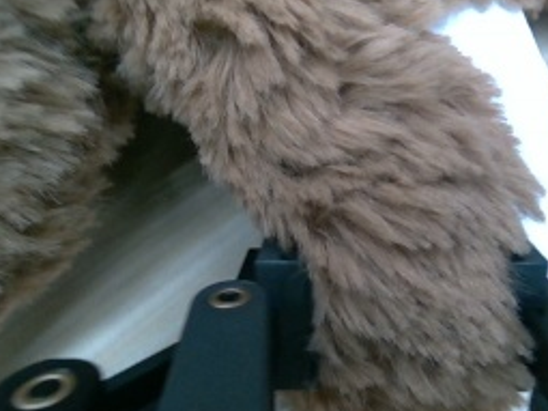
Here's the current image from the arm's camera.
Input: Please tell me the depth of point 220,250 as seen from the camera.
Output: 122 millimetres
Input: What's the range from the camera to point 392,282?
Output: 72 millimetres
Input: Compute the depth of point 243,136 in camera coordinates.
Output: 76 millimetres
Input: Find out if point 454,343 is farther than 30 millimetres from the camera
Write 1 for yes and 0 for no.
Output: 1
